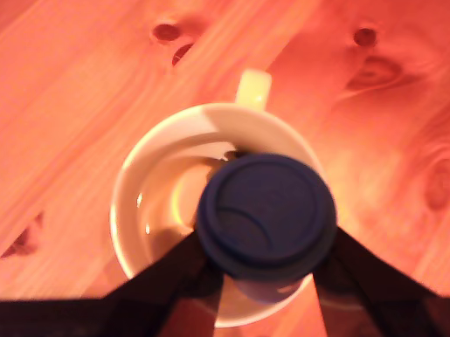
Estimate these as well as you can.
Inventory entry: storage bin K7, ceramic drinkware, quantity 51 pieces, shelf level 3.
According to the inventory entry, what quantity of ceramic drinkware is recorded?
51 pieces
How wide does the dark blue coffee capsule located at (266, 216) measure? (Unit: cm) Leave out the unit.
3.5
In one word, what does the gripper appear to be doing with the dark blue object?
Holding
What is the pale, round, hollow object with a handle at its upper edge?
A mug
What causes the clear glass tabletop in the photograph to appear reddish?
The tabletop is not clear glass but wood, with visible grain and knots.
